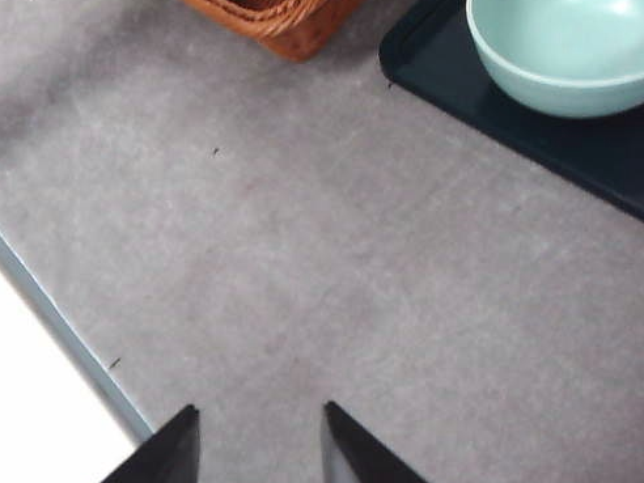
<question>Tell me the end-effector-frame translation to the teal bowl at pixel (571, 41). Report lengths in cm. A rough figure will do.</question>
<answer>18 to the right, then 8 up, then 27 forward</answer>
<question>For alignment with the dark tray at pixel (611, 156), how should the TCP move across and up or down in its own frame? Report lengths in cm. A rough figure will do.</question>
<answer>18 to the right, then 2 up</answer>
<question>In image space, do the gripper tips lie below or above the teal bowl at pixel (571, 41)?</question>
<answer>below</answer>
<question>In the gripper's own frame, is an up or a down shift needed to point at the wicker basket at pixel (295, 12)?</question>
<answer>up</answer>
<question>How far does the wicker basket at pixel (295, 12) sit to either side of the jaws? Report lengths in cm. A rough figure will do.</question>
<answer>2 to the right</answer>
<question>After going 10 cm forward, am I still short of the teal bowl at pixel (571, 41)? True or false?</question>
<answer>true</answer>
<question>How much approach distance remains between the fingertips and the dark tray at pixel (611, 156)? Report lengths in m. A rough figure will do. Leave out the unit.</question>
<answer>0.21</answer>
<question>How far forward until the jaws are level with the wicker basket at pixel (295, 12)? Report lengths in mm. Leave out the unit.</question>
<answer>276</answer>
